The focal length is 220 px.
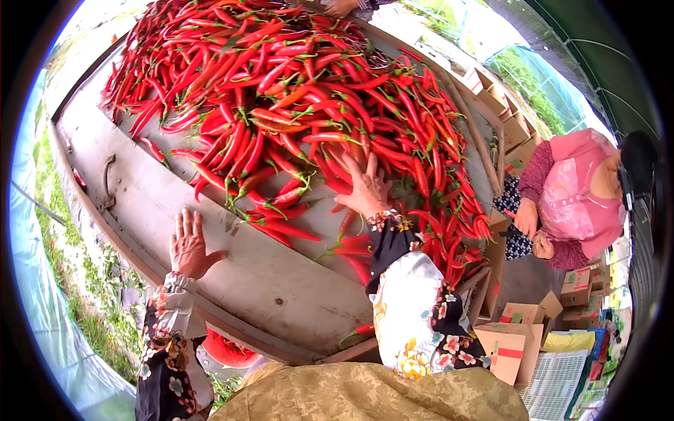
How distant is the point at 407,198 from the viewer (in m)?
0.548

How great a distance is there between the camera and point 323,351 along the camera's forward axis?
0.402 m

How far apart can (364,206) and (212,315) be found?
386mm

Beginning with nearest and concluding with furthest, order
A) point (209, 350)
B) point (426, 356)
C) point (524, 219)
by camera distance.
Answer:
point (426, 356)
point (524, 219)
point (209, 350)

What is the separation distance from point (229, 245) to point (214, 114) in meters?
0.302

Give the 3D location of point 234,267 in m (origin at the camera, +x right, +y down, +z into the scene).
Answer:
(-0.212, 0.114, 0.388)

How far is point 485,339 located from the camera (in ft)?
3.179

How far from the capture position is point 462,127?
2.323ft

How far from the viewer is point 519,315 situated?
1.102m

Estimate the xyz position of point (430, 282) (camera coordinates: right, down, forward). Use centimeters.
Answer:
(13.6, 10.7, 28.8)

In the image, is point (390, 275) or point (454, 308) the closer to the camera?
point (454, 308)

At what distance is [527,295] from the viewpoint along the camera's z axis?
135.1 centimetres

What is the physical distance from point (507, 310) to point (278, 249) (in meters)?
1.887

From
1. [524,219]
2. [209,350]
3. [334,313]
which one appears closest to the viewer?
[334,313]

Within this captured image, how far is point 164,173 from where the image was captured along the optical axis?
0.378 metres

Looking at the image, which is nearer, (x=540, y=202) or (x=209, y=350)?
(x=540, y=202)

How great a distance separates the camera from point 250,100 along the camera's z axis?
435 millimetres

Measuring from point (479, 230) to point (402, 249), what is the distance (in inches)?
17.57

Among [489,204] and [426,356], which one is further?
[489,204]

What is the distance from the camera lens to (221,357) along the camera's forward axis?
59.9cm

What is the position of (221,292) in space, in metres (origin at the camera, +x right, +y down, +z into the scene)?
(-0.239, 0.165, 0.365)

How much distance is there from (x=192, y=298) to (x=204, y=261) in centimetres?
8.5

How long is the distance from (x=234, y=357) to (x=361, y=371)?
2.336 feet
